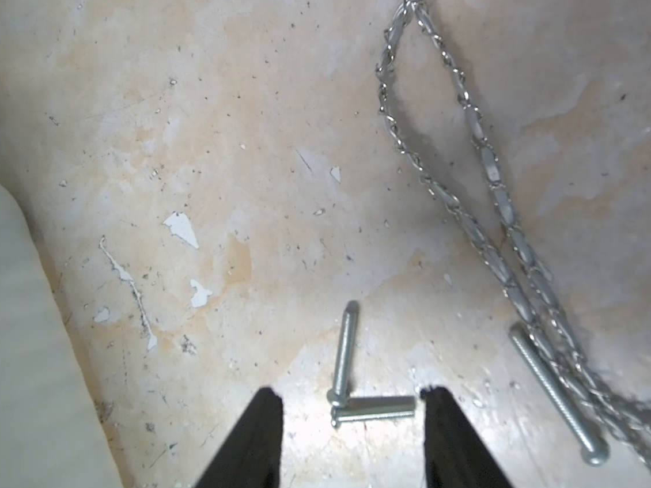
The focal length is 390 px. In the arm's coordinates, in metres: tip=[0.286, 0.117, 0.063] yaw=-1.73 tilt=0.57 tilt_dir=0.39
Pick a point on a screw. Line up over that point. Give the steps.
Screw: pixel (594, 447)
Where the gripper would land: (377, 338)
Error right in the image ~ 0.069 m
Error up in the image ~ -0.022 m
Image right, in the arm's axes = (cos(yaw), sin(yaw)) = (cos(-1.73), sin(-1.73)) = (-0.159, -0.987)
Image up, in the arm's axes = (-sin(yaw), cos(yaw)) = (0.987, -0.159)
Move = error right * image right + error up * image up = 0.069 * (-0.159, -0.987) + (-0.022) * (0.987, -0.159) = (-0.033, -0.065) m
New position = tip + move = (0.286, 0.117) + (-0.033, -0.065) = (0.253, 0.052) m
Length of the move = sqrt((-0.033)**2 + (-0.065)**2) = 0.073 m
Already lined up (within 0.02 m)? 0.073 >= 0.02, so no
